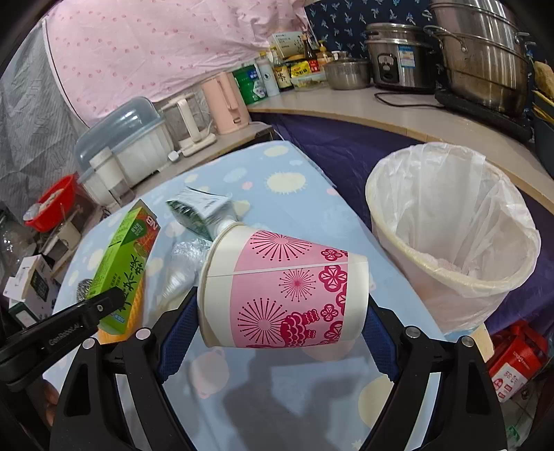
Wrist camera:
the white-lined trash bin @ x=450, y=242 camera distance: 315 millimetres
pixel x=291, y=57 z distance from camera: 837 millimetres
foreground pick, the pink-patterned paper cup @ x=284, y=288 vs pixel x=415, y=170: the pink-patterned paper cup @ x=284, y=288
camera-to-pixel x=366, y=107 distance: 438 millimetres
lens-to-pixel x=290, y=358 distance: 155 millimetres
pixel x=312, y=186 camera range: 315 millimetres
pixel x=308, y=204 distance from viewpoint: 286 millimetres
